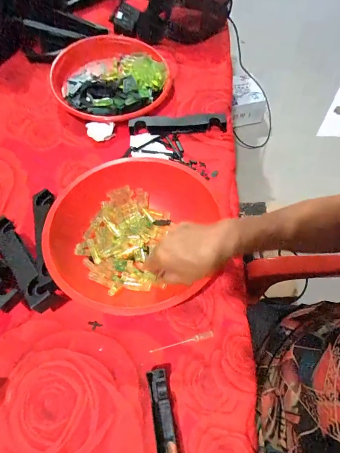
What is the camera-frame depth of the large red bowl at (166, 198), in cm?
42.7
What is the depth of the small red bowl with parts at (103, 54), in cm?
61.8
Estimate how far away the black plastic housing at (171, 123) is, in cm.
56.9
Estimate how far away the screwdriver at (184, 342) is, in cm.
38.8
